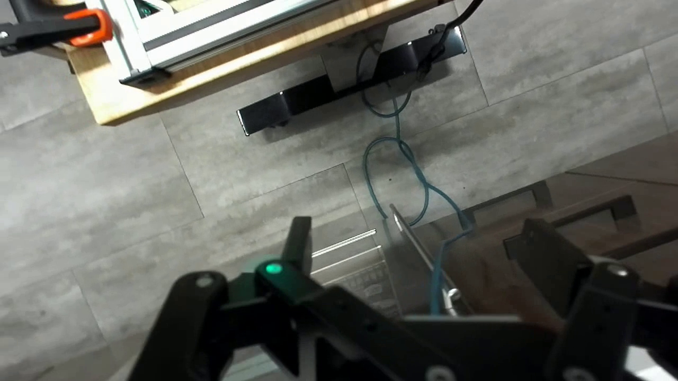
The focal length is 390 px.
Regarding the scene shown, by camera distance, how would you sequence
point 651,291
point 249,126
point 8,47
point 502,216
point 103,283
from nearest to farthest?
point 651,291 → point 8,47 → point 502,216 → point 249,126 → point 103,283

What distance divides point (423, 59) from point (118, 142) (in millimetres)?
955

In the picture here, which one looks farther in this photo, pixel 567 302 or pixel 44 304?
pixel 44 304

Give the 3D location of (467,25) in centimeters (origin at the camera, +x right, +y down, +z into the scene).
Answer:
(36.4, -48.5, 113.2)

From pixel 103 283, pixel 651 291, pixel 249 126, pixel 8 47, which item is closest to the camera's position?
pixel 651 291

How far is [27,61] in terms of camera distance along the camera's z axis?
118.5cm

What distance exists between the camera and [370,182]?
47.51 inches

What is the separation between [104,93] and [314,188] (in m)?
0.81

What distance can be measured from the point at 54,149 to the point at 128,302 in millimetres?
542

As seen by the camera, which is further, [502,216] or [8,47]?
[502,216]

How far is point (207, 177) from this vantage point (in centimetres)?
122.3

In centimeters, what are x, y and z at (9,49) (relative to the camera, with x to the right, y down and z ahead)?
(-30.1, -13.0, 35.3)

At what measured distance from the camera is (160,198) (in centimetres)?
123.7

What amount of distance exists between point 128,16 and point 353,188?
2.877 feet

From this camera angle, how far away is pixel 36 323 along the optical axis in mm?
1303

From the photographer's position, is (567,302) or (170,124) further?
(170,124)

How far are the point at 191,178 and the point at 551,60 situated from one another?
1144mm

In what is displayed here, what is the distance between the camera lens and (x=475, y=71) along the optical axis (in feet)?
3.77

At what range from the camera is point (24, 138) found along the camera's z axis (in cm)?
122.4

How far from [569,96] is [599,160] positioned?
0.735 ft

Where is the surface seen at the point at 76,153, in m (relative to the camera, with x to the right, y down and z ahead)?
(-0.837, -0.122, 1.226)

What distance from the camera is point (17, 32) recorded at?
1.141ft

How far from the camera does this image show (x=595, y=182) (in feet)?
2.88
